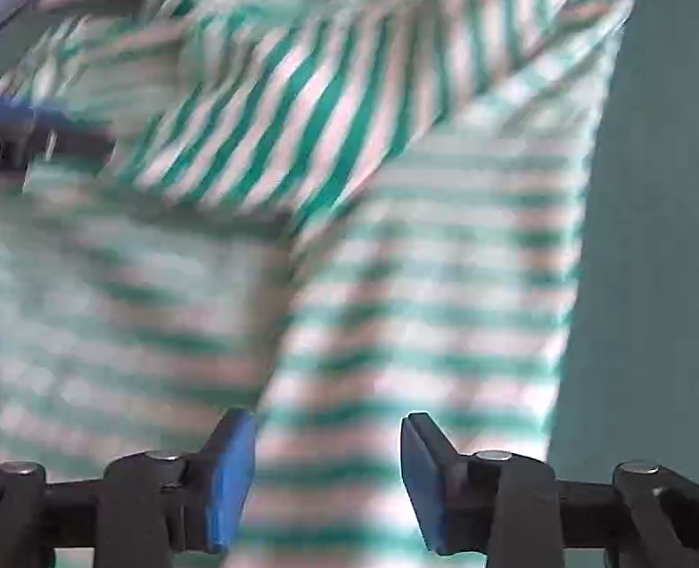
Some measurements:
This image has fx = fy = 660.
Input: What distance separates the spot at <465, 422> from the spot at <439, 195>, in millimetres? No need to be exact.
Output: The distance of the spot at <465, 422> from the spot at <439, 195> is about 97 mm.
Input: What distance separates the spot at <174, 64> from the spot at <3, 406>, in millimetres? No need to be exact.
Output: The distance of the spot at <174, 64> from the spot at <3, 406> is about 212 mm.
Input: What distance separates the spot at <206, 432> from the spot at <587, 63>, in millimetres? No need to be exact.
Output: The distance of the spot at <206, 432> from the spot at <587, 63> is about 229 mm.
